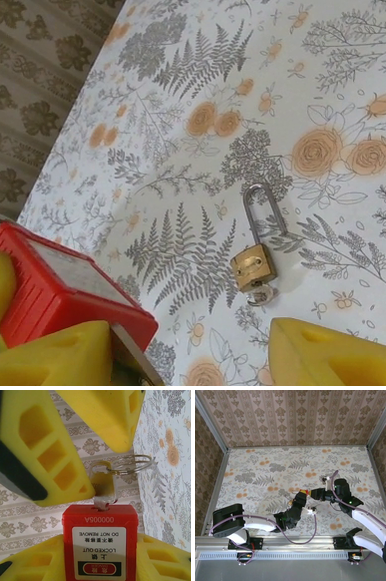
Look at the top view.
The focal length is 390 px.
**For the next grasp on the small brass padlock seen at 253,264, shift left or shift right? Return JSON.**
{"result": "right"}

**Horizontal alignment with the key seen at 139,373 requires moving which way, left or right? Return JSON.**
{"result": "left"}

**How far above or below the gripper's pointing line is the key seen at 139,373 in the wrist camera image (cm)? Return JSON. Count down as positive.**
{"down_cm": 0.7}

